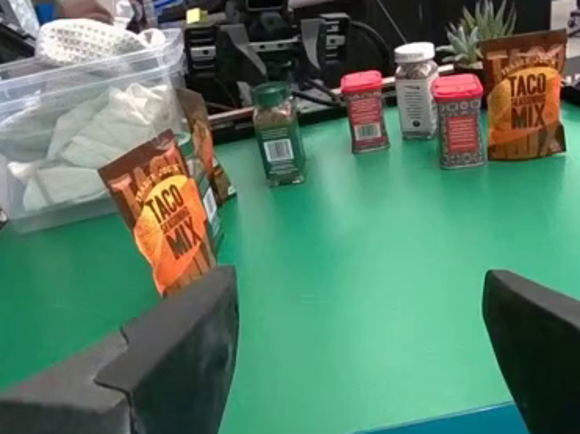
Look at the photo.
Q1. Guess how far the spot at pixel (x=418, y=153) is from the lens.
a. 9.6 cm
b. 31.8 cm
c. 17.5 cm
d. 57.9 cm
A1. d

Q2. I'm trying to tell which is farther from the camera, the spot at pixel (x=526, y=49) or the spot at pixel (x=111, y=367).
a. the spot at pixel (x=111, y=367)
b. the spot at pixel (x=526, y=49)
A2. b

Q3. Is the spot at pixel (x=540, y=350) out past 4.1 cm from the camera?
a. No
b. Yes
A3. b

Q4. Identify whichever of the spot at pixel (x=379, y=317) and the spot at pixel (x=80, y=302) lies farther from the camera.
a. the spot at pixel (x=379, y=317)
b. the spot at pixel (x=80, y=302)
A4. b

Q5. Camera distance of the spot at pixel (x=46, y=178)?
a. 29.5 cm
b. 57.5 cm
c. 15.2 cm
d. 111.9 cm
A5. b

